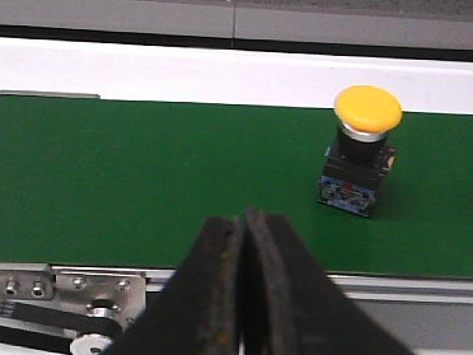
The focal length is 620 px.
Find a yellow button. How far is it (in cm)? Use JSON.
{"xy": [368, 108], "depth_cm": 34.5}
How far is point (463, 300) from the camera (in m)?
0.363
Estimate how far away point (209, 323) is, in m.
0.078
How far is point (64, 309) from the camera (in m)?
0.356
